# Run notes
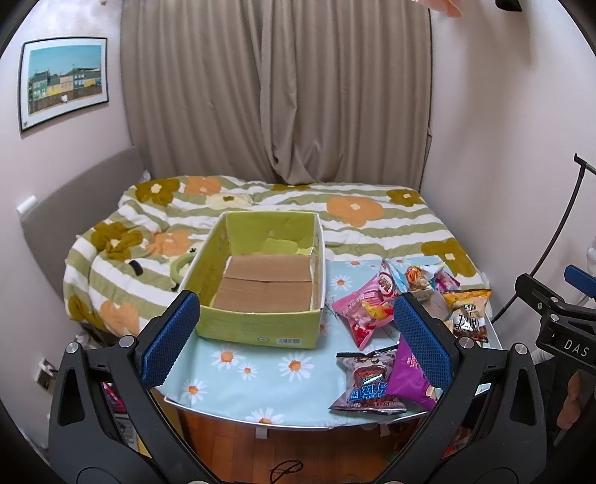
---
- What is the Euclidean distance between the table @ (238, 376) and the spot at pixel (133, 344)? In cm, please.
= 36.0
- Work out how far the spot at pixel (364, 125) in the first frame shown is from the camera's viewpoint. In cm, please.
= 138.3
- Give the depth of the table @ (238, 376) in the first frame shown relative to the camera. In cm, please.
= 34.0
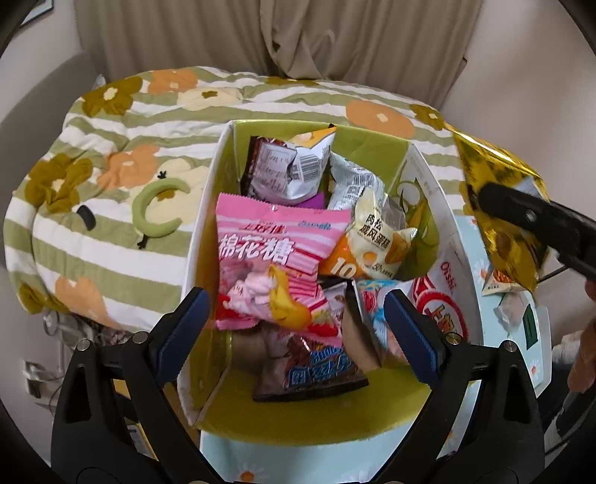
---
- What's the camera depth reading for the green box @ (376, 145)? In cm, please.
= 28.5
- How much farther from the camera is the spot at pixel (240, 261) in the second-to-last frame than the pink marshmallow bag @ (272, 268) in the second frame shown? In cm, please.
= 43.9
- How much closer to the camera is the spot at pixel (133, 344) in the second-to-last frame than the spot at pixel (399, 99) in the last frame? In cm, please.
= 93.6
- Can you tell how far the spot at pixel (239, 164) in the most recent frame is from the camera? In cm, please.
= 28.0
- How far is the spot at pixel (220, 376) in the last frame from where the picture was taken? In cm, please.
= 17.9
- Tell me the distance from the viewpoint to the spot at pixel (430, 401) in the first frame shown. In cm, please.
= 22.1
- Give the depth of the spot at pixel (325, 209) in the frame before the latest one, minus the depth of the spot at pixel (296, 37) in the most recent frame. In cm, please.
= 41.3
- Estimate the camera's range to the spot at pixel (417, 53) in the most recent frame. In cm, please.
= 88.7
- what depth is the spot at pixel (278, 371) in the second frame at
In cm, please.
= 17.9
